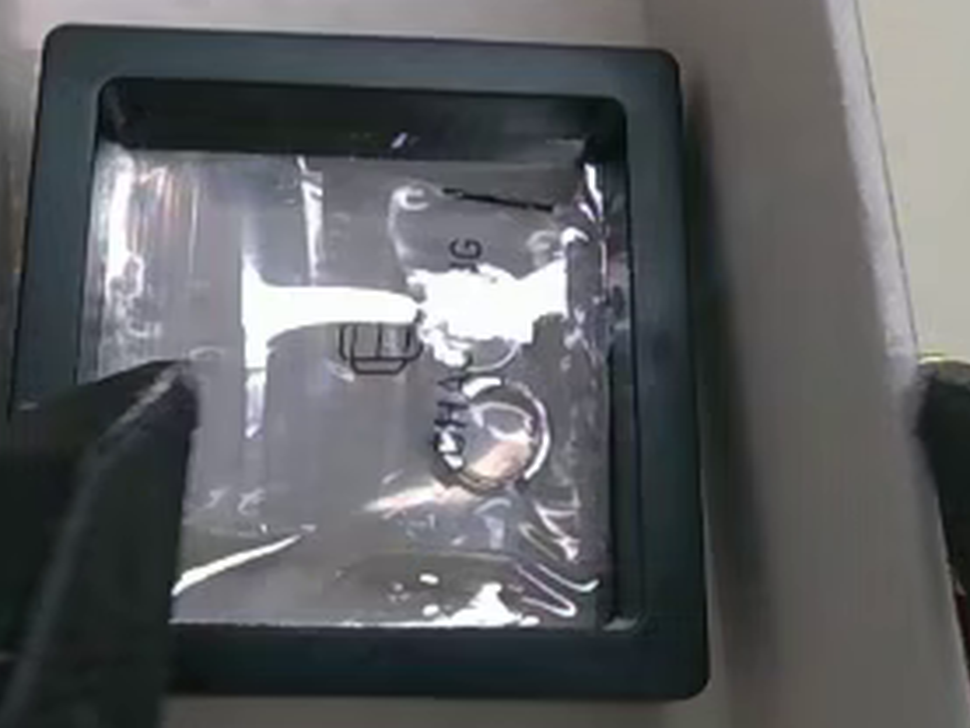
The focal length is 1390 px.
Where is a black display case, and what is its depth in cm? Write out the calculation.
Position in the image: (407, 246)
Edges: (16, 357), (692, 369)
Size in the image = √((692 − 16)² + (369 − 357)²) = 676 px
True size ≈ 6.4 cm
Depth = focal length × true size / size in the image = 1390 × 6.4 / 676 = 13.2 cm
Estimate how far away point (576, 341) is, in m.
0.139
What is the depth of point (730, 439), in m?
0.140
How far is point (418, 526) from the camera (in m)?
0.133
